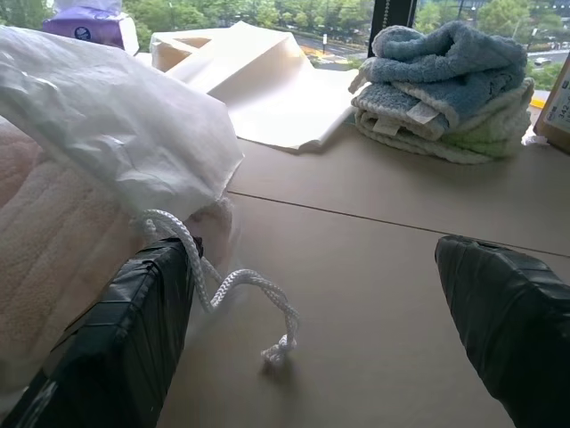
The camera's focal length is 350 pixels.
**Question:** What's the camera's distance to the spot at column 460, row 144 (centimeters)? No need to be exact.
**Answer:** 29 cm.

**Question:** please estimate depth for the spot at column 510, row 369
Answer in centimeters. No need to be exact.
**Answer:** 7 cm.

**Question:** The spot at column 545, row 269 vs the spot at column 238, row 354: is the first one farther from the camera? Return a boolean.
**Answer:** False

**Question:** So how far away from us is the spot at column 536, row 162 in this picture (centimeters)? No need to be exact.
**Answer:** 29 cm.

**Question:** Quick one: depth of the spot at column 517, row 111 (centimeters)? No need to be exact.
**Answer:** 29 cm.

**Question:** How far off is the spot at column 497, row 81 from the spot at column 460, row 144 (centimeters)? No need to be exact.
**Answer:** 6 cm.

